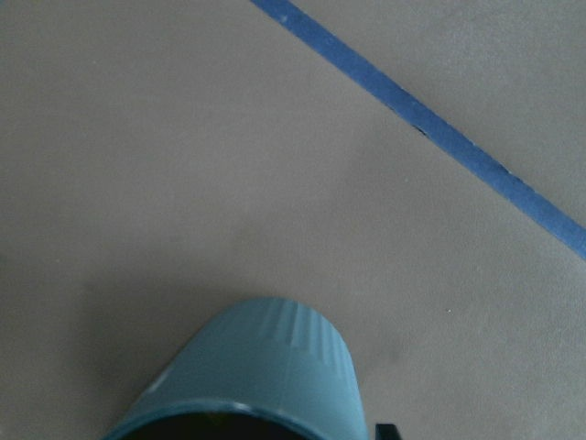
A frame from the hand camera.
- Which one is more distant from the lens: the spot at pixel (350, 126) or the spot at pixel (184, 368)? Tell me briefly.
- the spot at pixel (350, 126)
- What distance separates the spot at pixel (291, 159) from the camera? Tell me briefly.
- Close to 189 mm.
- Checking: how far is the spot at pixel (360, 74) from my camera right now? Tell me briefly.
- About 184 mm.
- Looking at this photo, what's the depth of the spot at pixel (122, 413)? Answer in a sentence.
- That's 205 mm.
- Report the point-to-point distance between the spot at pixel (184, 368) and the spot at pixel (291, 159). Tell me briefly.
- Just about 97 mm.
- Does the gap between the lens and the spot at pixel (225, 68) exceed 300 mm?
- Nope.
